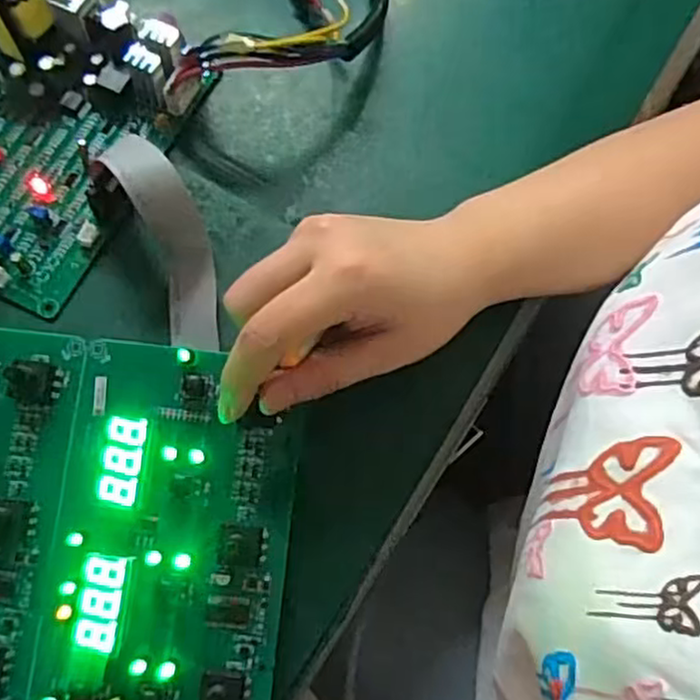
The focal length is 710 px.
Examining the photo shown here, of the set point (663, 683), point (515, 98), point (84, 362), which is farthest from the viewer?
point (515, 98)

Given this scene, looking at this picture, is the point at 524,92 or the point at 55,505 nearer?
the point at 55,505

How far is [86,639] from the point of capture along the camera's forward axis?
285mm

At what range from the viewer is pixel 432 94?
42.4 centimetres

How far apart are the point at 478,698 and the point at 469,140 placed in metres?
0.33

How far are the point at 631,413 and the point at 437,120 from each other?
22.9 centimetres

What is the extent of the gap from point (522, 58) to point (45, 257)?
30.0cm

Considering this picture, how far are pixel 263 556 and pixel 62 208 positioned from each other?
214 mm

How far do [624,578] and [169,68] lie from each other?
33.1 cm

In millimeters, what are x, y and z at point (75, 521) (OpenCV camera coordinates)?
(-120, 75, 304)

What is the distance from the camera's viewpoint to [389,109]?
0.42m

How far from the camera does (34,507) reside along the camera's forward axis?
30.5cm

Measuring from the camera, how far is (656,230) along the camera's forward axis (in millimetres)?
343

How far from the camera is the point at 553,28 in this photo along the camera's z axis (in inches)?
17.45

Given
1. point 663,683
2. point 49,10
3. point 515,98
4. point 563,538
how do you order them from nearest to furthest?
point 663,683 → point 563,538 → point 49,10 → point 515,98

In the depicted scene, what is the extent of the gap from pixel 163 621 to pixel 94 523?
2.04 inches

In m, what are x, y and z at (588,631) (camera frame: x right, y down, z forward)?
(0.077, 0.092, 0.230)

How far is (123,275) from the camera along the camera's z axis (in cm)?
37.6

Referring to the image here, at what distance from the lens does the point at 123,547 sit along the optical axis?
0.30 m

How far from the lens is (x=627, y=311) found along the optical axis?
11.37 inches

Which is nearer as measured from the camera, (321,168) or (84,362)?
(84,362)

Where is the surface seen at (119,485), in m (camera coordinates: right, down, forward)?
(-0.099, 0.058, 0.300)

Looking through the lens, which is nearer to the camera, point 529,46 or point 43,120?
point 43,120
